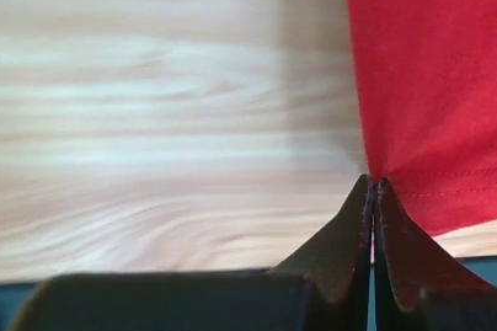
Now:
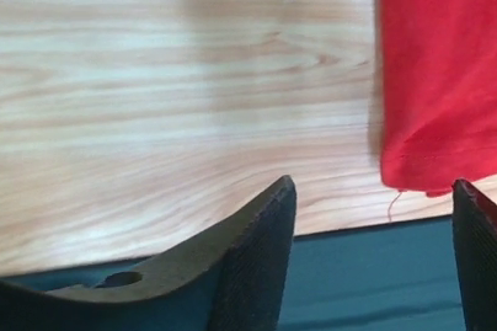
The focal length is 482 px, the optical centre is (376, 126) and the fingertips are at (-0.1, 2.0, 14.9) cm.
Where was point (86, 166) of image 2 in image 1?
out of view
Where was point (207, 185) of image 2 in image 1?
[104, 214]
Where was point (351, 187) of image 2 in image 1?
[282, 225]
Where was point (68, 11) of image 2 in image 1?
out of view
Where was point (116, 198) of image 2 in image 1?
[0, 222]
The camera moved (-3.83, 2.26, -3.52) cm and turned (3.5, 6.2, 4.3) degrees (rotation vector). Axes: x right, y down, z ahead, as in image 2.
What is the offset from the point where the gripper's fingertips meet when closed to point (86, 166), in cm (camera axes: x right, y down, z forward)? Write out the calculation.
In image 1: out of view, so can't triangulate
Depth by eye ≈ 15.9 cm
Right of the camera = (x - centre x) × depth / focal length = (86 - 376) × 15.9 / 482 = -9.6 cm
Down from the camera = (y - centre y) × depth / focal length = (166 - 126) × 15.9 / 482 = 1.3 cm
From the fingertips = (right, down, depth) - fingertips = (-9.6, 1.3, 15.9) - (-0.1, 2.0, 14.9) = (-9.5, -0.7, 1.0) cm
Between the fingers? no
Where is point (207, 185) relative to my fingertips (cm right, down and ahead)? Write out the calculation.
In image 1: (104, 214)
Lens distortion: small
Without the rotation = (104, 214) rotated by (-3.5, -6.2, -4.3) degrees = (35, 276)
Parallax in x = 35 - 207 = -172 px
Pixels from centre = 35 - 376 = -341 px
Depth = (focal length × move right - pixels from centre × move ahead) / parallax = (482 × (-3.83) - (-341) × (-3.52)) / (-172) = (-1846.06 - 1200.32) / (-172) = -3046.38 / (-172) = 17.7 cm
Right of the camera = (x - centre x) × depth / focal length = (207 - 376) × 17.7 / 482 = -6.2 cm
Down from the camera = (y - centre y) × depth / focal length = (185 - 126) × 17.7 / 482 = 2.2 cm
From the fingertips = (right, down, depth) - fingertips = (-6.2, 2.2, 17.7) - (-0.1, 2.0, 14.9) = (-6.1, 0.2, 2.8) cm
Between the fingers? no
